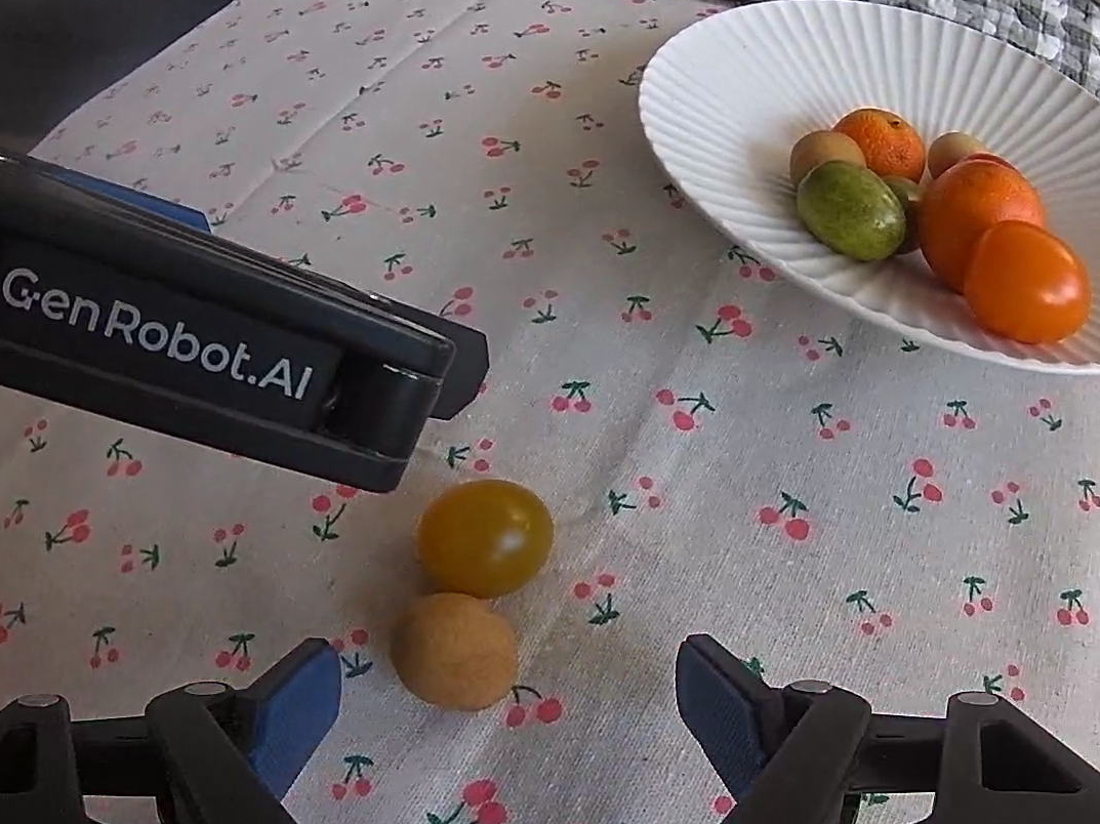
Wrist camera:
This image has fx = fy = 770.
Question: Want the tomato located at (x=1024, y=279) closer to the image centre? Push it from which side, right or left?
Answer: right

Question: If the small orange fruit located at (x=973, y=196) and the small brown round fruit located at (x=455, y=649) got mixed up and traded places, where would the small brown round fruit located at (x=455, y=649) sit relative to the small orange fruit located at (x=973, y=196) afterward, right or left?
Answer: right

